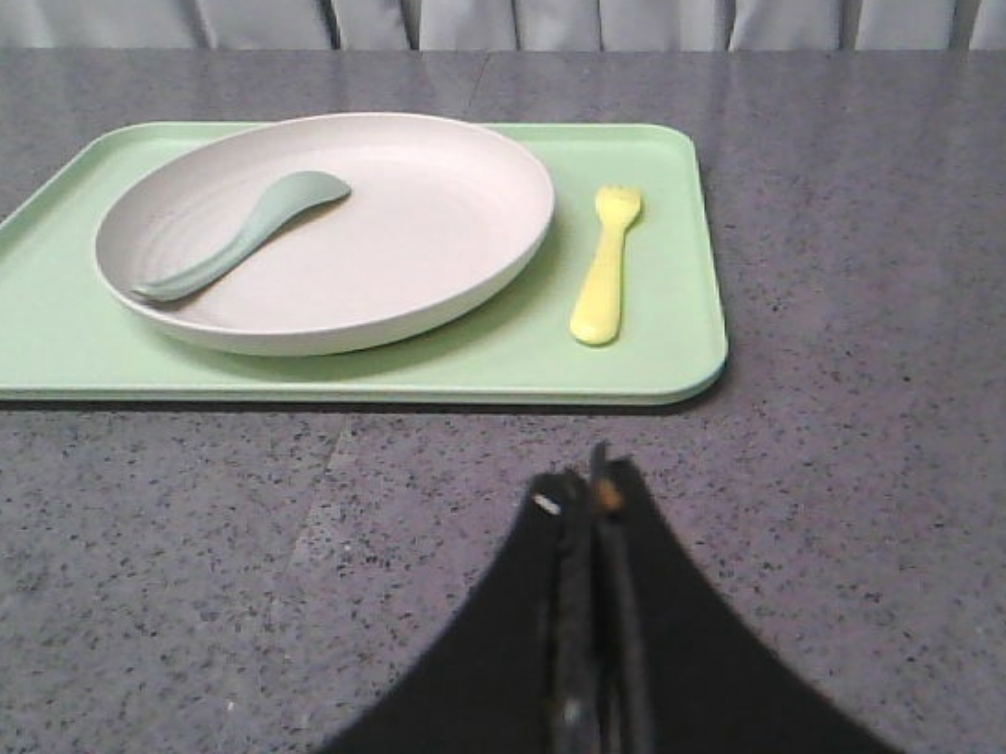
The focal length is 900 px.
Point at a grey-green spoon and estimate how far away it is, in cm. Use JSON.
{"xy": [300, 192], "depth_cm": 50.0}
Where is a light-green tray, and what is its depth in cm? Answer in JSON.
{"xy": [63, 341], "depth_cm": 41.9}
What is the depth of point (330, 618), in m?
0.295
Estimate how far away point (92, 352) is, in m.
0.411
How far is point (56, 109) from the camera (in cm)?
65.5
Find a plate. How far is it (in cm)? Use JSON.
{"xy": [442, 219], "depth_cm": 50.6}
